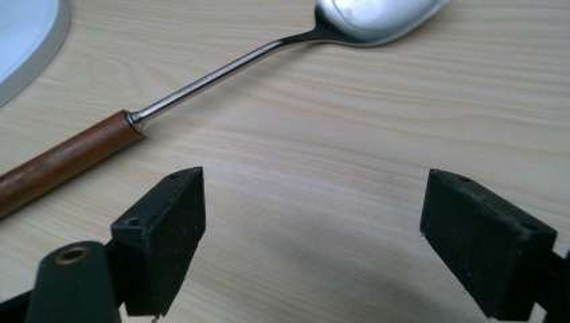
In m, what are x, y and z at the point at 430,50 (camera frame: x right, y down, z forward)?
(0.090, -0.069, 0.178)

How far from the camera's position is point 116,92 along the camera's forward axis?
20.0 centimetres

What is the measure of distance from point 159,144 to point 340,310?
131mm

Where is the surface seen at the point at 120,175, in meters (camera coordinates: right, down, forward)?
(-0.093, 0.008, 0.165)

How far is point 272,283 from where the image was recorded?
4.94 inches

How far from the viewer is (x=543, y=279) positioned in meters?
0.06

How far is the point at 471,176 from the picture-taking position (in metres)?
0.14

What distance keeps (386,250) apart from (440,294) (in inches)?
0.98

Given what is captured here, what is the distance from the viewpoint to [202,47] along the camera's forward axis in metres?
0.21

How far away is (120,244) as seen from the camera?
6.3 centimetres

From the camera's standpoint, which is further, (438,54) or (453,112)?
(438,54)

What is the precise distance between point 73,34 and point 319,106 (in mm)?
226

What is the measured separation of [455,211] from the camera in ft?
0.27

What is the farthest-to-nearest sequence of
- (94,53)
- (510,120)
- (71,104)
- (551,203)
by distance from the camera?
(94,53) > (71,104) > (510,120) > (551,203)

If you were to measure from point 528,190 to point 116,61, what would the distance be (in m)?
0.27

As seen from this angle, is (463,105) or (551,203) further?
(463,105)

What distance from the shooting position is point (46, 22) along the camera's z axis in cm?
23.9

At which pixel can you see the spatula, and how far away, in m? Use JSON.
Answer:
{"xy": [222, 69], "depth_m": 0.180}
